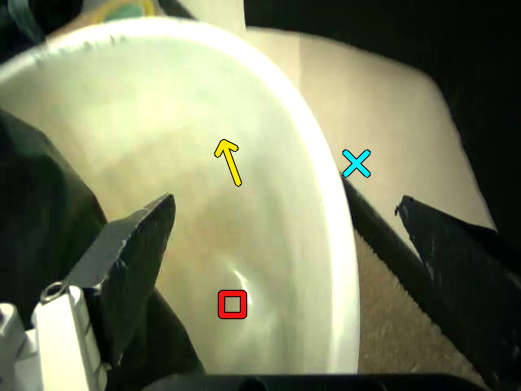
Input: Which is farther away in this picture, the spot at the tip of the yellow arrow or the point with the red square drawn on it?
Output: The point with the red square drawn on it
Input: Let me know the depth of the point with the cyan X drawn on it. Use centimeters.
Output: 34 centimeters
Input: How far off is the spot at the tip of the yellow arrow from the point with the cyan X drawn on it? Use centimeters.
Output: 20 centimeters
